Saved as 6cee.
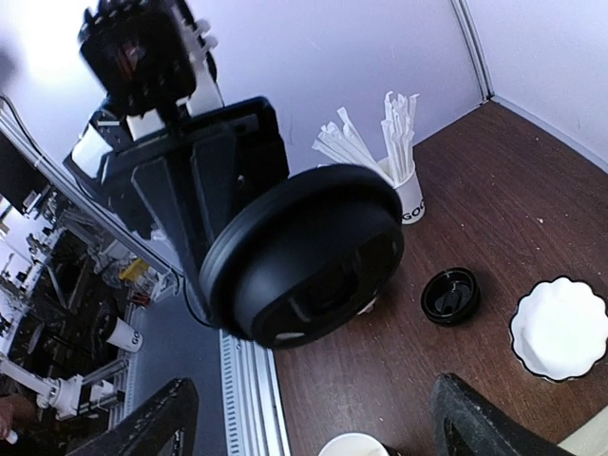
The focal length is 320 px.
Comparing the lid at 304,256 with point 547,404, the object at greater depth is point 547,404.
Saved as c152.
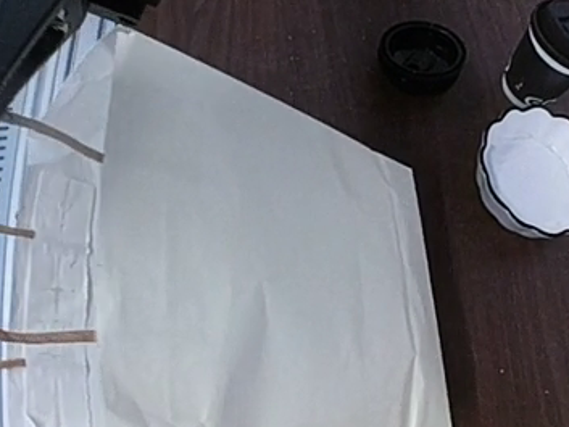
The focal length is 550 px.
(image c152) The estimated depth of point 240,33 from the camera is 56.0 cm.
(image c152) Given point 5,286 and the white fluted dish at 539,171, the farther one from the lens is the white fluted dish at 539,171.
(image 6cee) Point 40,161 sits 57.0 cm from the camera.
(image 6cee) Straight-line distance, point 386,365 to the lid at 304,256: 41.9 cm.
